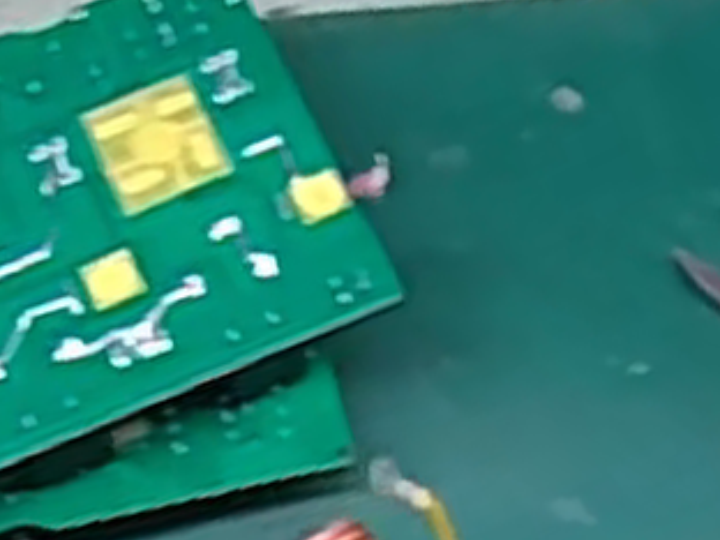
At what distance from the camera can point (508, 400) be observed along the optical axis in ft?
1.514

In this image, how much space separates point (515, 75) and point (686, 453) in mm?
122

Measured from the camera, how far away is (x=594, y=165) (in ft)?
1.615

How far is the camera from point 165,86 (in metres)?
0.452

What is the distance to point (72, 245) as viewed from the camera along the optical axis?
1.416 ft

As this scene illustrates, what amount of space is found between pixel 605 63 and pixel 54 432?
0.192 meters

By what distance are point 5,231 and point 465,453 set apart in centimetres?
12.7

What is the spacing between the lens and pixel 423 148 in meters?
0.495

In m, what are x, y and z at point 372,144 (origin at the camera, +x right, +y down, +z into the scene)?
(0.004, -0.035, 0.497)

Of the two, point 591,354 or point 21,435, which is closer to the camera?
point 21,435

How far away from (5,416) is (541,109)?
177mm

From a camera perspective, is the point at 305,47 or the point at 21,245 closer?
the point at 21,245

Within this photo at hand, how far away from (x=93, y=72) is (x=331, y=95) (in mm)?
75

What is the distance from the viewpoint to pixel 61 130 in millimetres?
448

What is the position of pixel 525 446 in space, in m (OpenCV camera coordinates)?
(0.042, 0.045, 0.454)

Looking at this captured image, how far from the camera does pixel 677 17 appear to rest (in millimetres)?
506

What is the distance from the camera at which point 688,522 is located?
44.0 centimetres

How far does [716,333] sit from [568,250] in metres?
0.047

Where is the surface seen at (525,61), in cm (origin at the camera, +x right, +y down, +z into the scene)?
(4.7, -6.0, 50.6)

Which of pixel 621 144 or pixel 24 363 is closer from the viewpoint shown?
pixel 24 363

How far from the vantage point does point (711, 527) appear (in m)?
0.439
